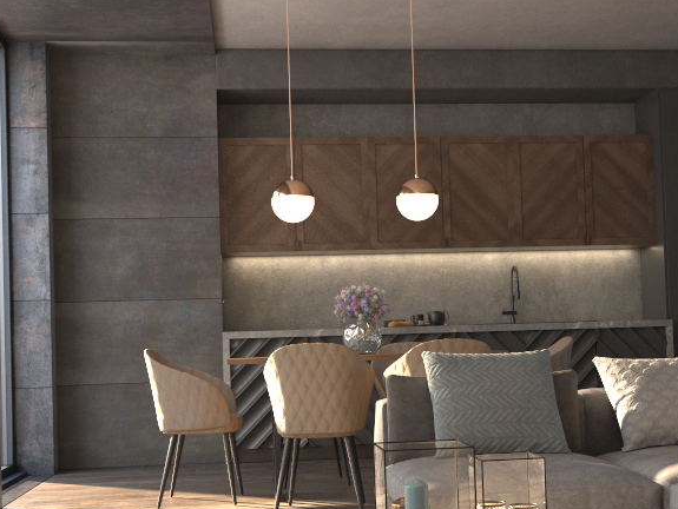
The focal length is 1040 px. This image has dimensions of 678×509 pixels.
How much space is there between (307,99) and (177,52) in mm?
1076

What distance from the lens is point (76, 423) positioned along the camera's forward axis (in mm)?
7489

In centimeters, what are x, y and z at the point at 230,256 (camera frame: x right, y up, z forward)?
(-84, -2, 814)

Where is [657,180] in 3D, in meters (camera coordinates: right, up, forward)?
(2.49, 0.57, 8.12)

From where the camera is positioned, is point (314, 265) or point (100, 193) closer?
point (100, 193)

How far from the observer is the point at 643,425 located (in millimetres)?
4053

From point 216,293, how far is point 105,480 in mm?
1625

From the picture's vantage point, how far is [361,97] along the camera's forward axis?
26.8 ft

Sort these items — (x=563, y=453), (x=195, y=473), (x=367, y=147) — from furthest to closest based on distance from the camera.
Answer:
(x=367, y=147)
(x=195, y=473)
(x=563, y=453)

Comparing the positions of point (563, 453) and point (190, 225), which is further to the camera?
point (190, 225)

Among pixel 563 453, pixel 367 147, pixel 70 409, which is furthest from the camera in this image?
pixel 367 147

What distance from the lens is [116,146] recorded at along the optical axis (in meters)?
7.70

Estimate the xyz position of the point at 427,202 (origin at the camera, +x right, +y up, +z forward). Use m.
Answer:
(0.49, 0.29, 5.78)

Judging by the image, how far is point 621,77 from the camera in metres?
8.10

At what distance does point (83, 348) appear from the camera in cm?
754

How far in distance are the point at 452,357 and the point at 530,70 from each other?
4426mm

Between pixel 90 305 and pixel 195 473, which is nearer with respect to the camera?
pixel 195 473

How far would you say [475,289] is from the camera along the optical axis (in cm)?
834

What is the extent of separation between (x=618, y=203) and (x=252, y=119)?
9.67 feet

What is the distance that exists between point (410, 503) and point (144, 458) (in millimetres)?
5604

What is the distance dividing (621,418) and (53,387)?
4542mm

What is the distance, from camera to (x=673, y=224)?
26.3 feet

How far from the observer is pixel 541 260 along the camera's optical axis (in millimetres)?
8403
